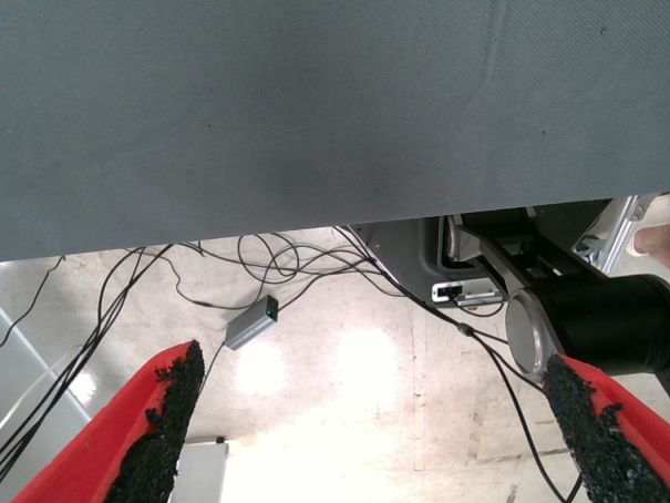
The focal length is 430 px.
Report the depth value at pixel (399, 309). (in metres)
1.545 m

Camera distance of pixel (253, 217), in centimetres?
22.8 cm

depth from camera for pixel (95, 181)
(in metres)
0.210 m

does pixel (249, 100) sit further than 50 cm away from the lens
No

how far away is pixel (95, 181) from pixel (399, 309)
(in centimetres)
140.0 cm

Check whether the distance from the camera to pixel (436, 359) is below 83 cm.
No

